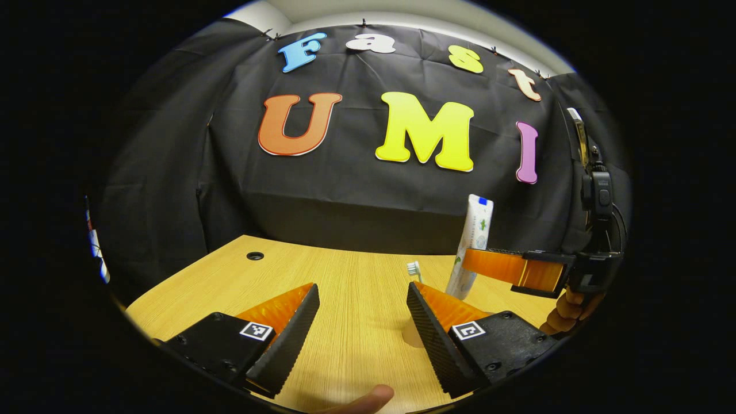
What distance is there between the point at <416, 158> and the wooden desk at <345, 299>? Don't use digits. Don't guess: give "N/A" if it isn't shown.
twenty inches
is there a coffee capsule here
nope
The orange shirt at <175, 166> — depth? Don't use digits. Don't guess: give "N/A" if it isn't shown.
N/A
Which one is closer to the lens, the point at <394, 317> or the point at <230, 136>, in this image?
the point at <394, 317>
